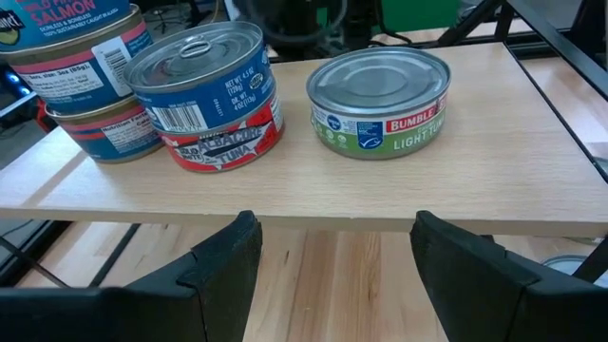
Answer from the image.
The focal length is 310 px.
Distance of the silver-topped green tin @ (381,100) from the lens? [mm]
I'd estimate 165mm.
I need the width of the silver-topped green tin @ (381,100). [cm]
7.4cm or so.
